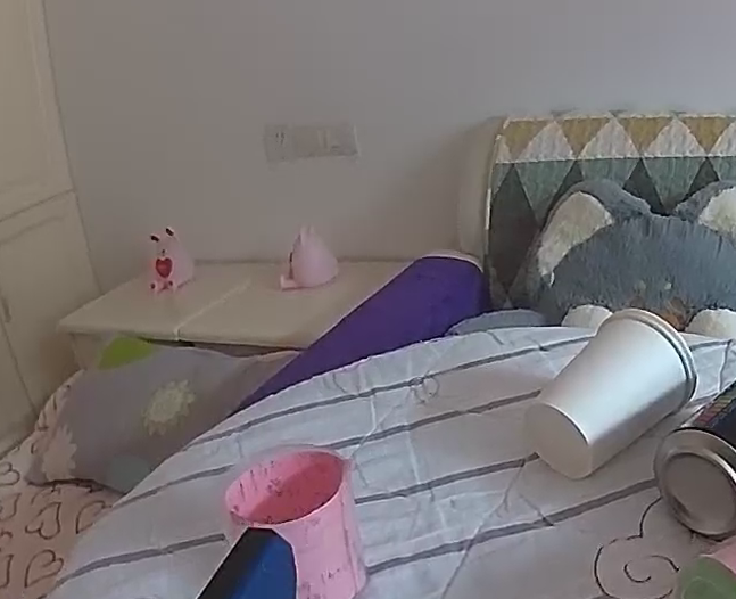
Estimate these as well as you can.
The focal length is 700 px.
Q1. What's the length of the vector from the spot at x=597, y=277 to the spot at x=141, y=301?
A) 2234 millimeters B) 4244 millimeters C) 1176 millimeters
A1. C) 1176 millimeters

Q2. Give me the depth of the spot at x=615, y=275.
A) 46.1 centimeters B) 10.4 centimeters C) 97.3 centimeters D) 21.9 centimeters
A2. C) 97.3 centimeters

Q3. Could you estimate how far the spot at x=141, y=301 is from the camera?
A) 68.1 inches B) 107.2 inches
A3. A) 68.1 inches

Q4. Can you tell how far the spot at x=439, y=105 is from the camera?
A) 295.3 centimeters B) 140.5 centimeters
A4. B) 140.5 centimeters

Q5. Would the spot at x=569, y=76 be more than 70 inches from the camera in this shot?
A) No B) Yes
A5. A) No

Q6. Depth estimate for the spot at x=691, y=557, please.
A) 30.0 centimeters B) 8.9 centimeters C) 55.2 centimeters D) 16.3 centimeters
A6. A) 30.0 centimeters

